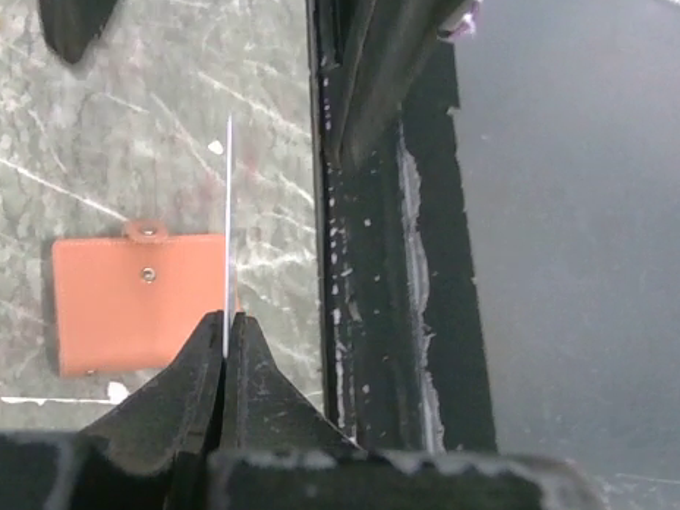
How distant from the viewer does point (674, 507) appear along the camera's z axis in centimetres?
50.6

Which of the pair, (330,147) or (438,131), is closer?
(330,147)

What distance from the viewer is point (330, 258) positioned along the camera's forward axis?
0.44 metres

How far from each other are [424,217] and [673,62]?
1.333 ft

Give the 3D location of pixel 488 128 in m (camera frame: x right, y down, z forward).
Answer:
(0.123, -0.106, 0.548)

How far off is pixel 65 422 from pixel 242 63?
276 mm

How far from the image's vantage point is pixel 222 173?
0.42m

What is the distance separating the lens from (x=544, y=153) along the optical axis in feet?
1.87

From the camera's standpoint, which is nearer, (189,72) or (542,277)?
(189,72)

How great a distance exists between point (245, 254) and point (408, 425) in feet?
0.51

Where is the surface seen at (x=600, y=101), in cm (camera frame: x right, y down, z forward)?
(24.3, -14.5, 63.0)

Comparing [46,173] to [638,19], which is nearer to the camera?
[46,173]

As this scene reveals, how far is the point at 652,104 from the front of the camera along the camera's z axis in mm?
668

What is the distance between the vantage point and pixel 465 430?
43.9 centimetres

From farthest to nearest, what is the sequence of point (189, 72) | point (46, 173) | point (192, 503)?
point (189, 72) > point (46, 173) > point (192, 503)

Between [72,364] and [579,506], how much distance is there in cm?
33.2

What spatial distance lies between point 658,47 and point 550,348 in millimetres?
395

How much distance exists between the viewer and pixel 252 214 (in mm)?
423

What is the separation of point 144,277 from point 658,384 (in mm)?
421

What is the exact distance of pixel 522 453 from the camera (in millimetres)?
457

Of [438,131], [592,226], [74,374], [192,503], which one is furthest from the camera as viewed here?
[592,226]

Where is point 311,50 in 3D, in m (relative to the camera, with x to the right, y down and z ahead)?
(-0.023, -0.159, 0.492)

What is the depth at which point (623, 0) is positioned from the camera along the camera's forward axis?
0.71 metres
